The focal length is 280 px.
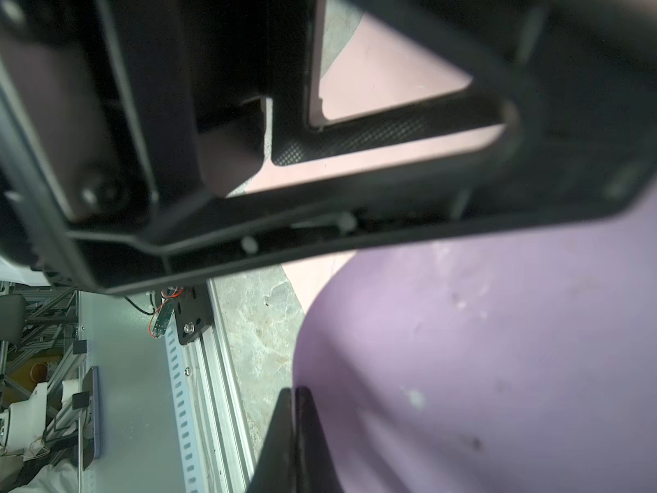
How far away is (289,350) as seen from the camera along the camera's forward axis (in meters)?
0.24

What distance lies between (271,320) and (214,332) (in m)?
0.10

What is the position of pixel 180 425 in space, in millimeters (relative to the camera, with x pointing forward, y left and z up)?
(322, 184, -208)

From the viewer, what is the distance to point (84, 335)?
0.60m

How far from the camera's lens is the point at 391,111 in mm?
83

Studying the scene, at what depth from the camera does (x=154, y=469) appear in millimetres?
342

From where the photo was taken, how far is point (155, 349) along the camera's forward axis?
1.257 ft

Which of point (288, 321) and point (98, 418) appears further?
point (98, 418)

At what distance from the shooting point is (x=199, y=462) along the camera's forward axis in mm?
293

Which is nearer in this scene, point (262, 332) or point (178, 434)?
point (262, 332)

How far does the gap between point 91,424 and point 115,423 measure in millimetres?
116

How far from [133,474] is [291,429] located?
490mm

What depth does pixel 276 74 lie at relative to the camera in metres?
0.09

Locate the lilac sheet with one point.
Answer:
(497,363)

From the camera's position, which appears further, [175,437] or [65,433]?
[65,433]

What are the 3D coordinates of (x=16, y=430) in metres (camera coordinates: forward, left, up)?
(0.590, 0.774, -0.430)

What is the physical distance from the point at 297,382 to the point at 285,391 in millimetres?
38

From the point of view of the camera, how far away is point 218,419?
28.6 centimetres
